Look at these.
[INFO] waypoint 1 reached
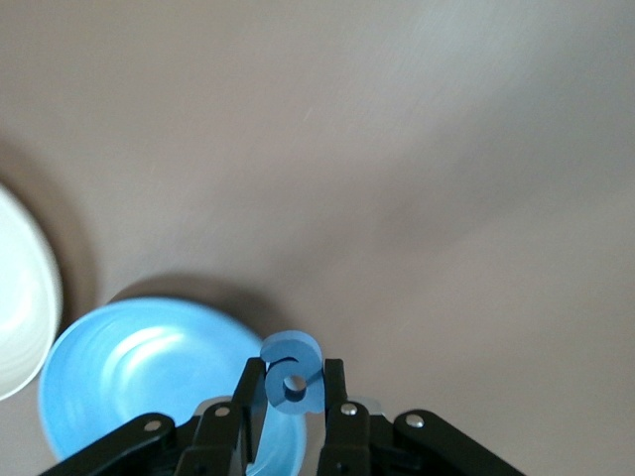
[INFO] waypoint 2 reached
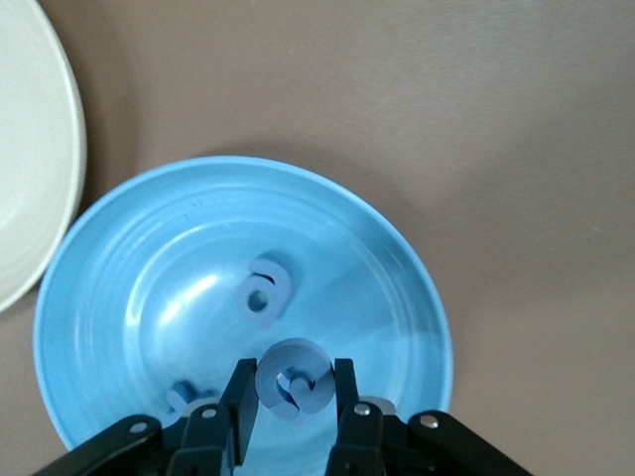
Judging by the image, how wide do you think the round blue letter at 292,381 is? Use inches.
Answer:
1.2 inches
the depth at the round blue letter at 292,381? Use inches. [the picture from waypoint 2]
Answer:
5.6 inches
